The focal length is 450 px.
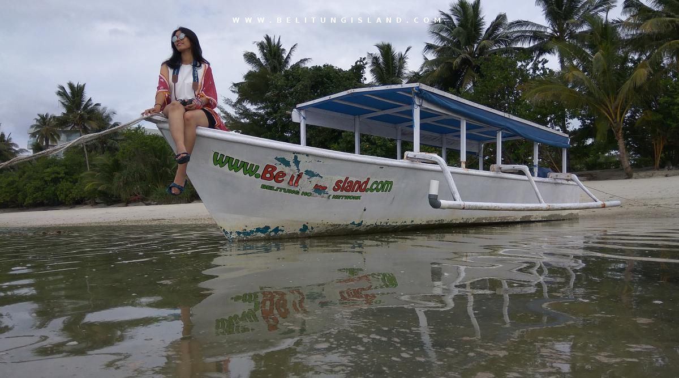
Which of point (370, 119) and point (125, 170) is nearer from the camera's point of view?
point (370, 119)

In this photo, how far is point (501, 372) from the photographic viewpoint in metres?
1.25

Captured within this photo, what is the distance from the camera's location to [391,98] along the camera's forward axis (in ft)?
21.9

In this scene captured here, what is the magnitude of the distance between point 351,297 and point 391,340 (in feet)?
2.09

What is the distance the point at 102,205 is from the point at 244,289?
1072 inches

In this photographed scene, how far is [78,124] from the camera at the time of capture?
117ft

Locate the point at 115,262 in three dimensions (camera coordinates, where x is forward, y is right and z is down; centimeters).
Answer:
(371, -185, 61)

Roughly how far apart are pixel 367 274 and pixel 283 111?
16232mm

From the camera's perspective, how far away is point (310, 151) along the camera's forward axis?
16.4ft

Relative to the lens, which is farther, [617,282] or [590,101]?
[590,101]

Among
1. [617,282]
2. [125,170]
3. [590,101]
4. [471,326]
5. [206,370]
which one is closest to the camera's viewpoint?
[206,370]

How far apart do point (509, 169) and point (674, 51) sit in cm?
1428

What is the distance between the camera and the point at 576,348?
140 cm

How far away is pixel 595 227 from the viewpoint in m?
6.13

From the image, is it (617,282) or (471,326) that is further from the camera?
(617,282)

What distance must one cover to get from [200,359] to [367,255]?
2.37 meters

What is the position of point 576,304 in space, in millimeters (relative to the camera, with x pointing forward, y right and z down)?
(1912, 1006, 488)

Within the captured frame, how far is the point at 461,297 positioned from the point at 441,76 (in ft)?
78.9

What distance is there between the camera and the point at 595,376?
3.98 feet

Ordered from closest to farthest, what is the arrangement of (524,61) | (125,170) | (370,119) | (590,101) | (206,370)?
(206,370) < (370,119) < (590,101) < (524,61) < (125,170)

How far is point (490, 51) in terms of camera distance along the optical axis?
24.0m

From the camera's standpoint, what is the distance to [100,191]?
2617 centimetres

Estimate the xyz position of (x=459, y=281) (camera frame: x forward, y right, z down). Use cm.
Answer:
(245, 65, 50)
